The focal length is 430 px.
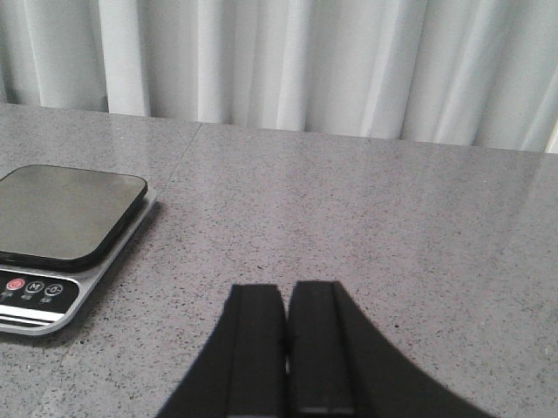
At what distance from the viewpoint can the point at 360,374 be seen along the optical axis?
0.07m

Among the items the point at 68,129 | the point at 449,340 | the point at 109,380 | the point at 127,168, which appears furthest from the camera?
the point at 68,129

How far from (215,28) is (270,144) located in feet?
0.61

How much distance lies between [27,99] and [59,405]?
2.057ft

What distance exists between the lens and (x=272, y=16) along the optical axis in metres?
0.64

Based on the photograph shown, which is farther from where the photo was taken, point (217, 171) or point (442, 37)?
point (442, 37)

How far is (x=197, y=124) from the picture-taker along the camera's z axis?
2.240ft

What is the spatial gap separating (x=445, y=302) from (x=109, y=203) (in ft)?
1.01

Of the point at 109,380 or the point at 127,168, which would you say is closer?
the point at 109,380

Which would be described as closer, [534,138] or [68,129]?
[68,129]

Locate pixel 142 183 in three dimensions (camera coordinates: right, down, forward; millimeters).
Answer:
(-133, -16, 428)

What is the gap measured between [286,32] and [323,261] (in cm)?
38.1

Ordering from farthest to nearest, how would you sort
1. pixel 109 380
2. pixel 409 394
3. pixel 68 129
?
pixel 68 129 → pixel 109 380 → pixel 409 394

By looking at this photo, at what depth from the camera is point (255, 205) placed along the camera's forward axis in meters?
0.48

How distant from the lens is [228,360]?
7.8 centimetres

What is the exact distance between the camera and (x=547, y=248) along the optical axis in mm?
453

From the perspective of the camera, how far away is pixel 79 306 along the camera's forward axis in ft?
1.00

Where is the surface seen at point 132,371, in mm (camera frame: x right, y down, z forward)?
(-95, 113, 284)

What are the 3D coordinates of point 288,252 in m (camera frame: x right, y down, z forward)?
(0.011, 0.051, 0.410)

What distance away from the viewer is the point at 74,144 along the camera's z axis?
0.58 metres

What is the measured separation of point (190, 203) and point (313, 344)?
0.40 meters

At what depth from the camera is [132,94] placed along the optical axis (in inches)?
27.23

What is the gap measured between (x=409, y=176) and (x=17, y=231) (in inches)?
17.84
